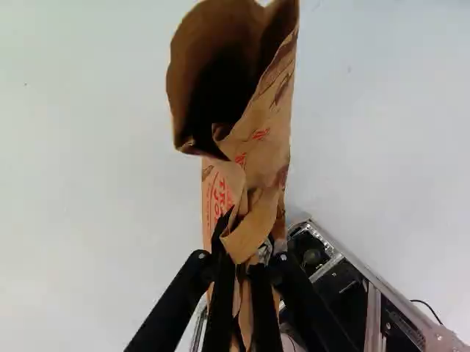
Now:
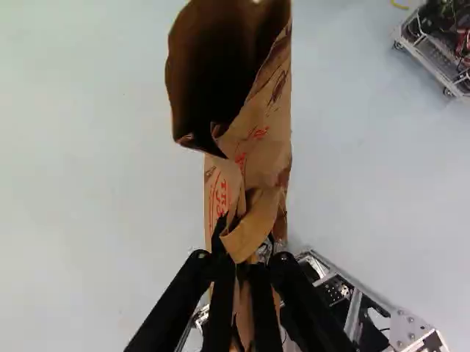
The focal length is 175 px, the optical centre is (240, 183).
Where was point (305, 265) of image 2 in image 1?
[303, 237]
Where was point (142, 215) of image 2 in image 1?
[113, 228]
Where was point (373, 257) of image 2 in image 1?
[374, 202]
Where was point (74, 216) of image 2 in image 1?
[41, 250]
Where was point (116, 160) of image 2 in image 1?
[52, 175]
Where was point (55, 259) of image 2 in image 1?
[46, 295]
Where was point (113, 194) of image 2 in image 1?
[69, 215]
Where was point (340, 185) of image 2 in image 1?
[329, 132]
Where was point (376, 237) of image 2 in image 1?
[376, 181]
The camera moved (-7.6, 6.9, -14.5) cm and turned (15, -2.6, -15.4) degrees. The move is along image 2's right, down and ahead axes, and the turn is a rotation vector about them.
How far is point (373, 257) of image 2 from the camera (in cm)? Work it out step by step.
In image 1: (374, 202)
Lens distortion: small
Without the rotation = (374, 202) rotated by (-15, 2.6, 15.4) degrees = (383, 295)
Parallax in y = 295 - 257 = 38 px
Pixels from centre = 295 - 183 = 112 px
Depth = (focal length · move down - pixels from centre · move ahead) / parallax = (175 · 6.9 - 112 · (-14.5)) / 38 = (1207.5 - (-1624)) / 38 = 2831.5 / 38 = 74.5 cm
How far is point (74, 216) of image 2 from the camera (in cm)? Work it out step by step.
In image 1: (41, 250)
Lens distortion: too large to triangulate
Depth by eye ≈ 80.0 cm
